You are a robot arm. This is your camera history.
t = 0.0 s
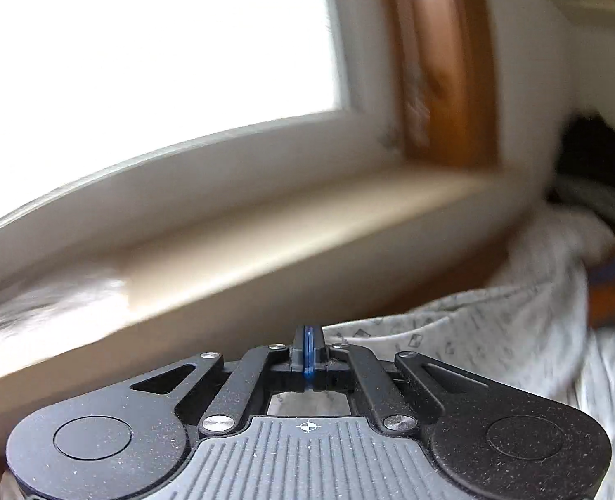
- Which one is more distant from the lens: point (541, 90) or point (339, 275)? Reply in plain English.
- I think point (541, 90).
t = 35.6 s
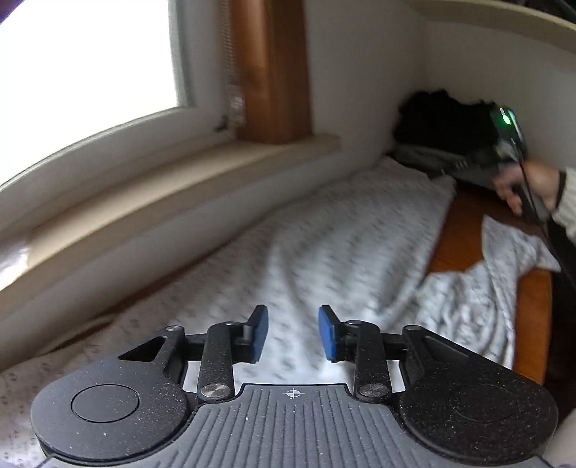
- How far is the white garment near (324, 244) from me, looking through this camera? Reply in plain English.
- Looks like 12.8in.
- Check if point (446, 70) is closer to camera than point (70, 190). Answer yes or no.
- no
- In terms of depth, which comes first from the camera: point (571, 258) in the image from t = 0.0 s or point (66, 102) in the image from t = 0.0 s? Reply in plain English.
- It looks like point (66, 102) in the image from t = 0.0 s is nearer.
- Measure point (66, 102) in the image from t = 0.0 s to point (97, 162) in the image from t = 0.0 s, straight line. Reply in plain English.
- Looks like 2.8in.
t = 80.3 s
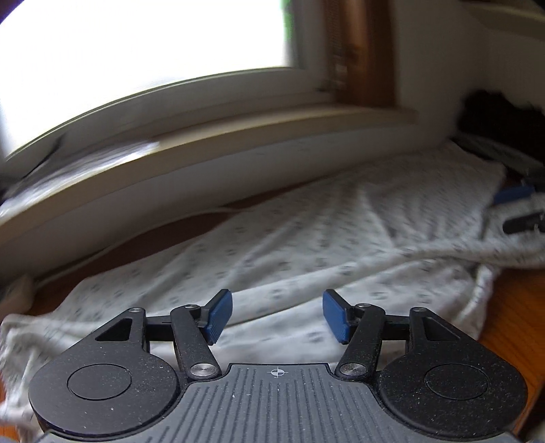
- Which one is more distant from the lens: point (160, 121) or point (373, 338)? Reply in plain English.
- The more distant is point (160, 121).
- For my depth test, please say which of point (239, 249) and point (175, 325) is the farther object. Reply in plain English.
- Point (239, 249) is deeper.
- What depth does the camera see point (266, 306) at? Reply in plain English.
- The depth is 7.4in.
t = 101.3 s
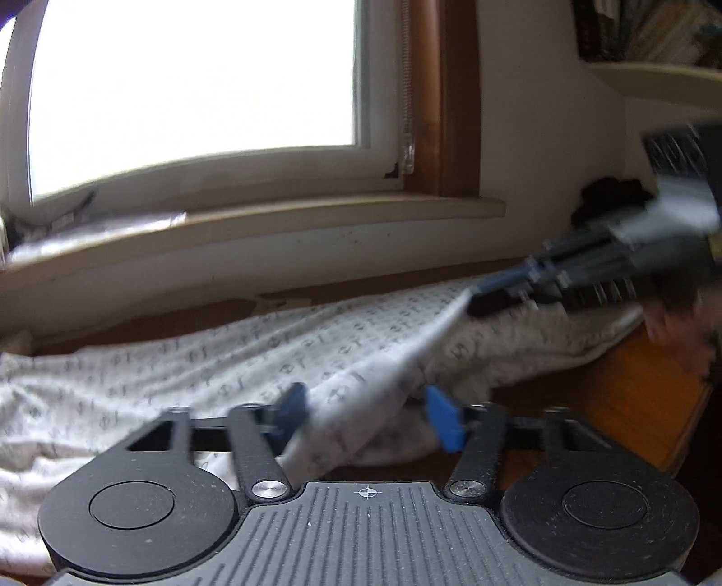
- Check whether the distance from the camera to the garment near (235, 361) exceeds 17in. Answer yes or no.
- no
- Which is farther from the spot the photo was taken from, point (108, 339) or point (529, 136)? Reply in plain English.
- Point (529, 136), it's more distant.
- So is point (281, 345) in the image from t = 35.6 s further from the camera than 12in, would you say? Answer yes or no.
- no
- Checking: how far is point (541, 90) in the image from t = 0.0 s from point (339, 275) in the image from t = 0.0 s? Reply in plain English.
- The distance is about 18.5in.
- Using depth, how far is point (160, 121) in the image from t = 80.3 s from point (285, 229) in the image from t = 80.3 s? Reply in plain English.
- 10.2in or so.
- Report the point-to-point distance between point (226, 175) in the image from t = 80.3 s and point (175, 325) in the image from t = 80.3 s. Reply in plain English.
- About 11.2in.
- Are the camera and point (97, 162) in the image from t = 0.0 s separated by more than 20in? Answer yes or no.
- no
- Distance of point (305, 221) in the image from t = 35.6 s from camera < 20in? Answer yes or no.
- yes
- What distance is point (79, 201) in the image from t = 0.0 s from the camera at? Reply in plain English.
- 8.5in or so.
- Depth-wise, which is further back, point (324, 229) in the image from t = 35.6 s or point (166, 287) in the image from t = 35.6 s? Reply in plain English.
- That's point (324, 229) in the image from t = 35.6 s.
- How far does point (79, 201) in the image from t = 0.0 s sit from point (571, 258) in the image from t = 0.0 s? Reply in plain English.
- The distance is about 21.1in.
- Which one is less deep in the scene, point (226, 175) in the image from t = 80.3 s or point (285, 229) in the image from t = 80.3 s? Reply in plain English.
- Point (285, 229) in the image from t = 80.3 s.
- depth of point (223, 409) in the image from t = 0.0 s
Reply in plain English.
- Its depth is about 2.5in.
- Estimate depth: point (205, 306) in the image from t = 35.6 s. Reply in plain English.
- 9.9in, roughly.
